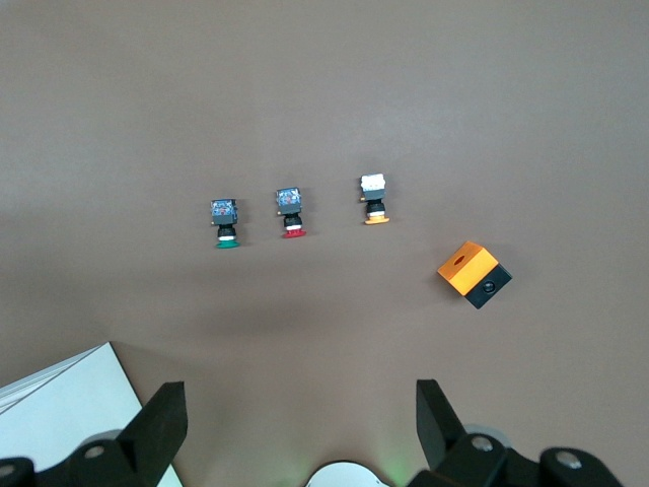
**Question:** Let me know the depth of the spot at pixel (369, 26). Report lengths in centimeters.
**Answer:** 60.2 centimeters.

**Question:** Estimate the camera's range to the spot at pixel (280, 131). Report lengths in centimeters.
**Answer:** 63.2 centimeters.

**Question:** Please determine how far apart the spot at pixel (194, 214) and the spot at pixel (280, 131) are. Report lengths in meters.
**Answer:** 0.199 meters.

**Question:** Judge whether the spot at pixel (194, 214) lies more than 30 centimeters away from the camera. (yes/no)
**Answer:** Yes.

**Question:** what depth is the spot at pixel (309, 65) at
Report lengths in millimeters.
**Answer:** 614 millimeters.

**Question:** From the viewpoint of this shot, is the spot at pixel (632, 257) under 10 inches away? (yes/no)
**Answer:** No.

